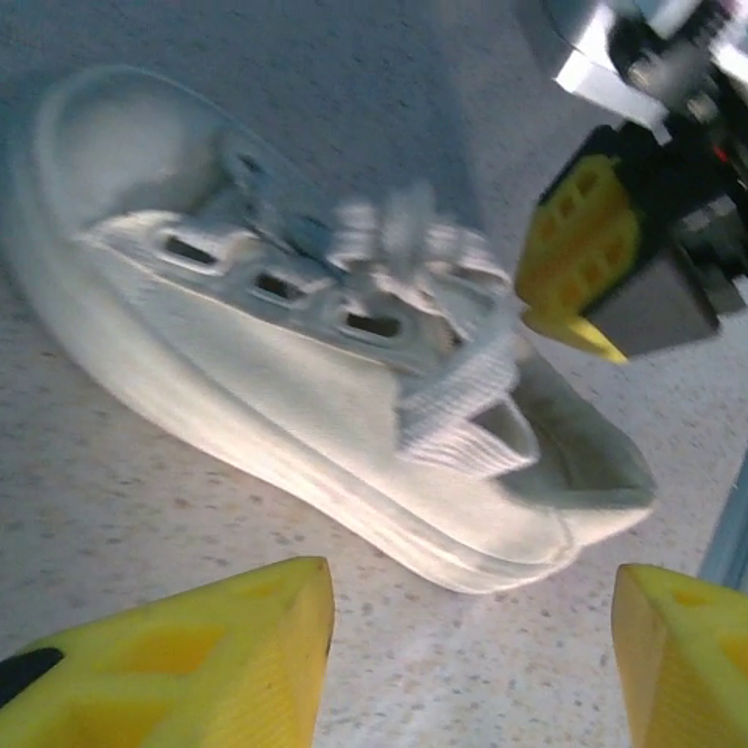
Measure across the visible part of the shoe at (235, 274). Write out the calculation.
True span ≈ 22.8 cm
Edge pixels: (7, 145), (649, 510)
Apparent span = √((649 - 7)² + (510 - 145)²) = 739 px
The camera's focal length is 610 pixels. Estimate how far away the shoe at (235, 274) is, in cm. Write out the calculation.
Depth = focal length · true span / apparent span = 610 · 22.8 / 739 = 18.8 cm
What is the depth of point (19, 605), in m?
0.178
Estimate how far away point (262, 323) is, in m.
0.183
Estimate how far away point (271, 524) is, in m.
0.222
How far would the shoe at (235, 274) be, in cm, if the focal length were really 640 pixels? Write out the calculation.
Depth = focal length · true span / apparent span = 640 · 22.8 / 739 = 19.7 cm
